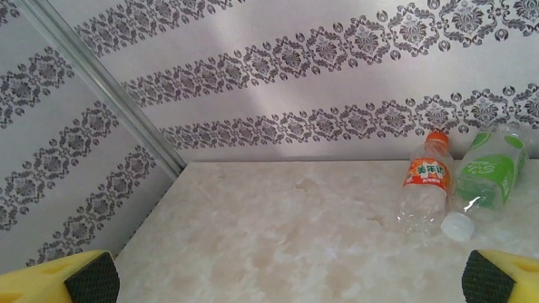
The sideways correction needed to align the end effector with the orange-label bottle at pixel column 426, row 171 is 6.8 inches right.
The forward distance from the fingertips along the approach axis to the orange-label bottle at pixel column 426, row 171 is 12.3 inches.
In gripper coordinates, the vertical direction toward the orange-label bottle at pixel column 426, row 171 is down.
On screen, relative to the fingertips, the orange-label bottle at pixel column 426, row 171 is higher.
